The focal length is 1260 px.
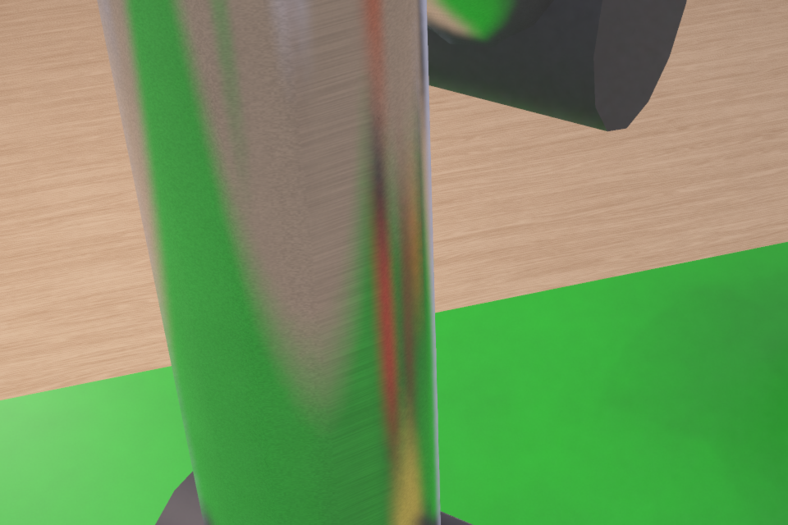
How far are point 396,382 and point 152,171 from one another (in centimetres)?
9.4

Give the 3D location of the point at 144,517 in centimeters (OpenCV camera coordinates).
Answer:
(-12.7, 12.9, 64.0)

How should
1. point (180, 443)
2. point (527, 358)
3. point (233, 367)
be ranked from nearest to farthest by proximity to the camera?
point (233, 367)
point (180, 443)
point (527, 358)

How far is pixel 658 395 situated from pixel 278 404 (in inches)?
15.78

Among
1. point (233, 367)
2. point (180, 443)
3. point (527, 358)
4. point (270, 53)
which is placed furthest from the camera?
point (527, 358)

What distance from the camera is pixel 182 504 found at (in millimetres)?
448

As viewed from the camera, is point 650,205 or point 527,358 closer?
point 527,358

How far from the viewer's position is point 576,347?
0.735 metres

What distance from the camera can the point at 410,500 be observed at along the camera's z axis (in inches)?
15.36

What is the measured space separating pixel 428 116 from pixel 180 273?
0.077 metres

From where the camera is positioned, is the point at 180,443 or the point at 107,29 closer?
the point at 107,29

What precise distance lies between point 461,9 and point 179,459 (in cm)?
34.6

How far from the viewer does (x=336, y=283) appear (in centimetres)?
32.1

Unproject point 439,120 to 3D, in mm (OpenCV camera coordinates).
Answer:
(79, -245, 2184)

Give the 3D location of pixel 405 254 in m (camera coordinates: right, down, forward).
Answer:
(0.003, -0.002, 0.334)

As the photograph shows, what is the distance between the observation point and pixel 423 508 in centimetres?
40.0

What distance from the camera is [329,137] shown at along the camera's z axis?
29.4cm

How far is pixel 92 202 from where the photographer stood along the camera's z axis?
2.015 metres

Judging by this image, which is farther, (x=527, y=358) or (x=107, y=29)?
(x=527, y=358)

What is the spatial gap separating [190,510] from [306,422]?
11.8 cm

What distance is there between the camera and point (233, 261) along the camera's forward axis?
0.313 metres

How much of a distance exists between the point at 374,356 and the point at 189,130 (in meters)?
0.086

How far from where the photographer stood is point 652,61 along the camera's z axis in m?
0.505
